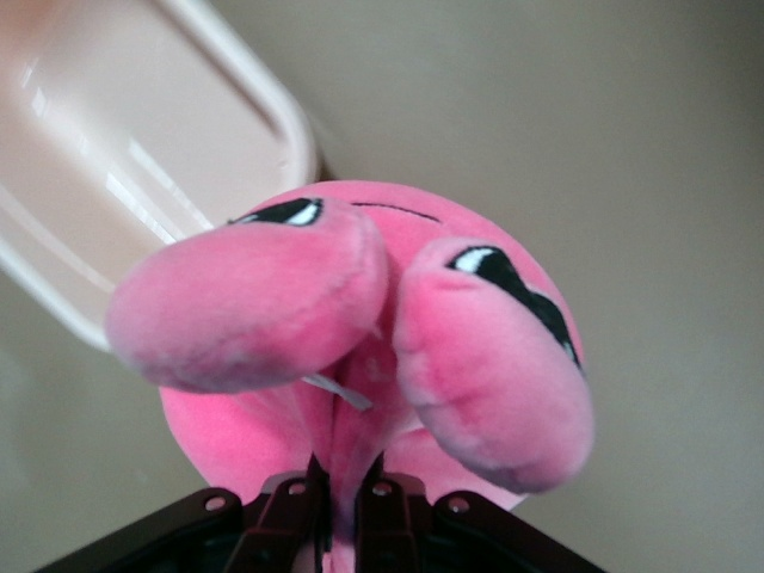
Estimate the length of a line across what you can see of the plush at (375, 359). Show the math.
Physical span ~ 13.2 cm
Opposite edges: (183, 449), (549, 279)
Span in the image = sqrt((549 - 183)**2 + (449 - 279)**2) = 404 px
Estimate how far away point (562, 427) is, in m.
0.091
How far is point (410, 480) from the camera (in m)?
0.126
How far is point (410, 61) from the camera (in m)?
0.411
